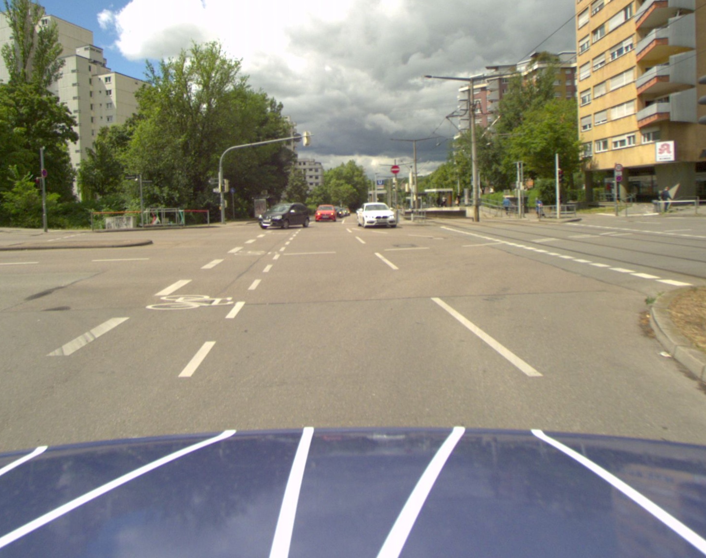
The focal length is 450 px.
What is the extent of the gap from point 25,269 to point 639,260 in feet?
50.9

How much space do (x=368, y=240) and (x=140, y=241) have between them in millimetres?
9647

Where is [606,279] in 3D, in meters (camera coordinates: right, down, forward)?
(4.74, -0.07, 9.14)

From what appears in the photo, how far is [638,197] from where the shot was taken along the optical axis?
42077 millimetres

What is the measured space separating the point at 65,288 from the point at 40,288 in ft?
1.92

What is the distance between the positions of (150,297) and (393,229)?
17316 mm

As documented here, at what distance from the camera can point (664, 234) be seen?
18744mm

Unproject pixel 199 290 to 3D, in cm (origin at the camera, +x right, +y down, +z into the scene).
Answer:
(-306, 21, 859)

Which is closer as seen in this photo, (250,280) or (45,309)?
(45,309)

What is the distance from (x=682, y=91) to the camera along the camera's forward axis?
111ft

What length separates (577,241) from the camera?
16.5 m

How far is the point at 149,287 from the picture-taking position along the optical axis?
28.9 ft

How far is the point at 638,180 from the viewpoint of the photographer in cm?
4685

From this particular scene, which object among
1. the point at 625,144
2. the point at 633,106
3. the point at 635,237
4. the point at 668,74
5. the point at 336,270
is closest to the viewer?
the point at 336,270

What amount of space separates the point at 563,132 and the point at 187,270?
150 feet

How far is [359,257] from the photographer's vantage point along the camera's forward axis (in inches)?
506

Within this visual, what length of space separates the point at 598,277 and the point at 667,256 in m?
4.15

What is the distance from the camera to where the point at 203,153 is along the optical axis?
36597 millimetres

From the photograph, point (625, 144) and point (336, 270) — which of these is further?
point (625, 144)

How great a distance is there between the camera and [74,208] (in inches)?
1568

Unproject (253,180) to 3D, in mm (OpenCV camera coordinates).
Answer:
(-9795, -9547, 41260)

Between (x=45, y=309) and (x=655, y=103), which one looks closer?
(x=45, y=309)

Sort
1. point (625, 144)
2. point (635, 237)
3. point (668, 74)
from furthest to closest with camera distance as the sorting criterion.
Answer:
point (625, 144), point (668, 74), point (635, 237)
